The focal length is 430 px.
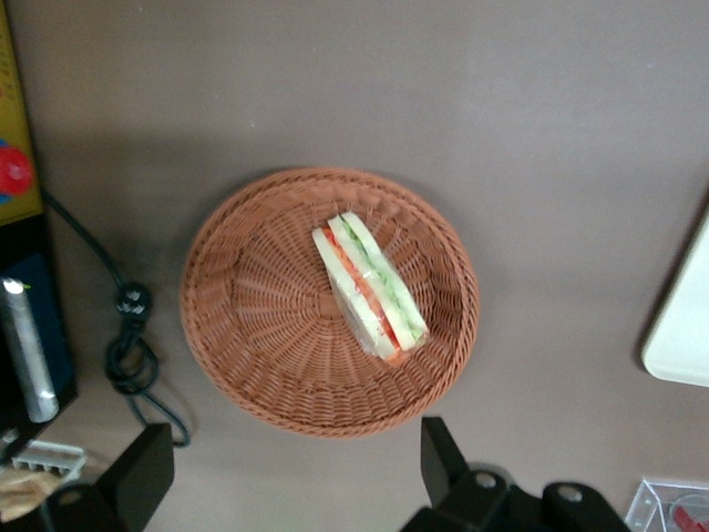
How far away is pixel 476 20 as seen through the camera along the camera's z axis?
1.235 ft

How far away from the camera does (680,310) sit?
0.467 metres

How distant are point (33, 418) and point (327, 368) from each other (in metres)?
0.288

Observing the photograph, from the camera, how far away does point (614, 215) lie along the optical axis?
43.5 cm

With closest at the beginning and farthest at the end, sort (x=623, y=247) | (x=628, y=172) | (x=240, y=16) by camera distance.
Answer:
(x=240, y=16) < (x=628, y=172) < (x=623, y=247)

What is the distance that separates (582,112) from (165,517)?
2.367ft

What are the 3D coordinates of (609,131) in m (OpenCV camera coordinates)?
(0.240, -0.133, 0.406)

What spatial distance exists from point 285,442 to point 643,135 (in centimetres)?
52.4

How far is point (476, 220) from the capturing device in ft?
1.443

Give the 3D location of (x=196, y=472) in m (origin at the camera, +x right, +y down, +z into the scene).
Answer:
(-0.215, 0.269, 0.572)

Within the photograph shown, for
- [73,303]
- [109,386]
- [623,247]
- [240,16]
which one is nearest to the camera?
[240,16]

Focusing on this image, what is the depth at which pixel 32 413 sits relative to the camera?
16.02 inches

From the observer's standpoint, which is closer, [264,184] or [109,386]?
[264,184]

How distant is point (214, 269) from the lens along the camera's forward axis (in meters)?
0.429

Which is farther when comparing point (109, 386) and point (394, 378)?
point (109, 386)

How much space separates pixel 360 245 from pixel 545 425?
0.342m

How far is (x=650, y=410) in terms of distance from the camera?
0.518 m

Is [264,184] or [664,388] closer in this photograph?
[264,184]

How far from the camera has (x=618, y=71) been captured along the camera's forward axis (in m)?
0.387

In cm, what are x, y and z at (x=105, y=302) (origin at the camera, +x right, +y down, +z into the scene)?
(-28.4, 3.4, 48.3)

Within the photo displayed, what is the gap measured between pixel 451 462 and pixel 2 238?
44.1 centimetres

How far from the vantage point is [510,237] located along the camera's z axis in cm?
44.6

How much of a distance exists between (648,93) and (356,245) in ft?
0.997
